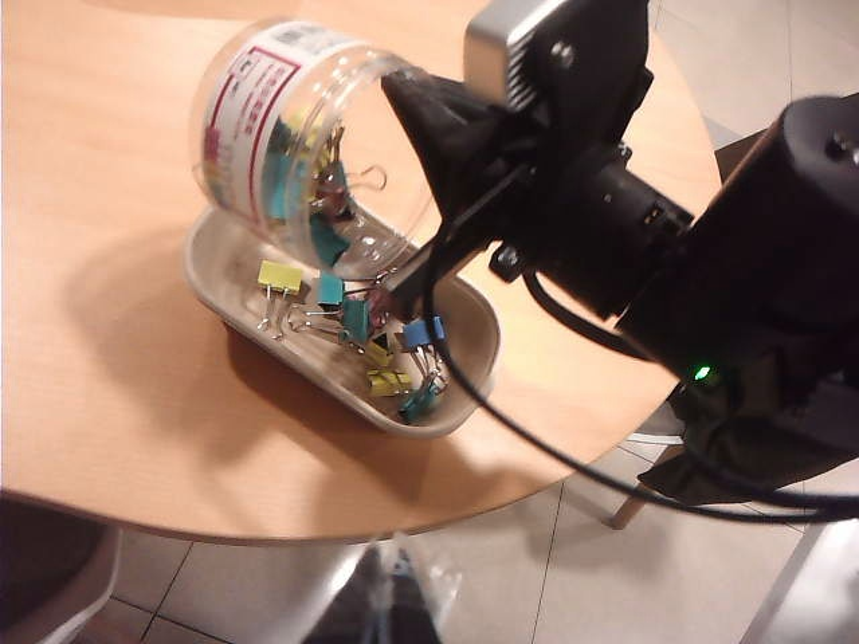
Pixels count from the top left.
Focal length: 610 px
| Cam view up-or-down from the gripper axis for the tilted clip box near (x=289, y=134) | up |
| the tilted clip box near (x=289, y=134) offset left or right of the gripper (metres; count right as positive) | -0.05 |
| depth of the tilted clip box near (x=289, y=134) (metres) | 0.24 |
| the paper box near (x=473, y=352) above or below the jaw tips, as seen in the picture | above |
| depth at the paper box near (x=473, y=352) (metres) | 0.38 |
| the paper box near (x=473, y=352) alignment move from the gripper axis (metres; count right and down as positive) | [0.03, 0.12] |
